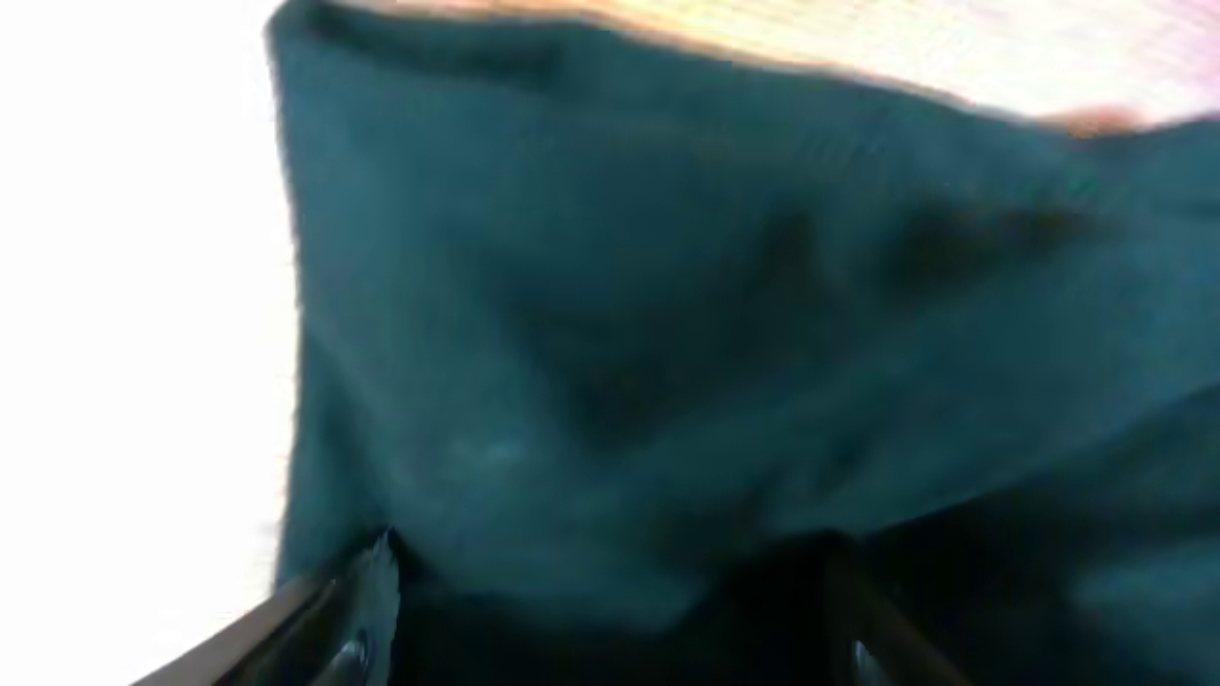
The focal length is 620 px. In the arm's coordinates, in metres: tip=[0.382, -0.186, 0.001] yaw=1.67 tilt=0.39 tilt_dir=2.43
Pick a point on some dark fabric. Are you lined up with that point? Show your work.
Dark fabric: at (734, 307)
Spot straight below the gripper: (600, 553)
Error right in the picture ~ 0.023 m
Error up in the picture ~ 0.039 m
Picture right, in the arm's axes = (cos(yaw), sin(yaw)) = (cos(1.67), sin(1.67)) = (-0.099, 0.995)
Picture up, in the arm's axes = (-sin(yaw), cos(yaw)) = (-0.995, -0.099)
Move = error right * picture right + error up * picture up = 0.023 * (-0.099, 0.995) + 0.039 * (-0.995, -0.099) = (-0.041, 0.019) m
New position = tip + move = (0.382, -0.186) + (-0.041, 0.019) = (0.341, -0.167) m
Distance to move = sqrt((-0.041)**2 + 0.019**2) = 0.045 m
Lined up (within 0.02 m)? 0.045 >= 0.02, so no
